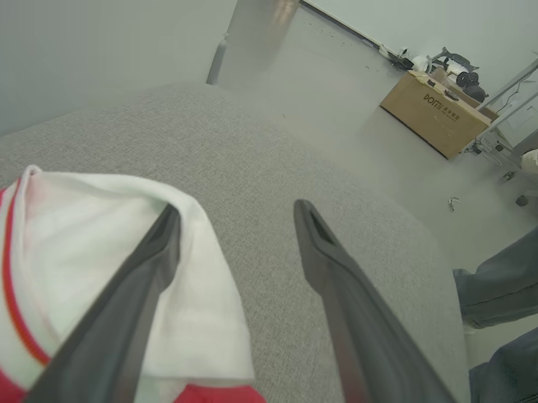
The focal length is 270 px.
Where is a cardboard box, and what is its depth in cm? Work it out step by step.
Location: (441, 118)
Edges: (397, 83), (471, 141)
Size in the image = √((471 − 397)² + (141 − 83)²) = 94 px
Real size ≈ 52.2 cm
Depth = focal length × real size ÷ size in the image = 270 × 52.2 ÷ 94 = 149.9 cm
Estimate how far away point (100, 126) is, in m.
0.293
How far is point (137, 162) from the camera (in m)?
0.272
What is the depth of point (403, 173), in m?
1.293
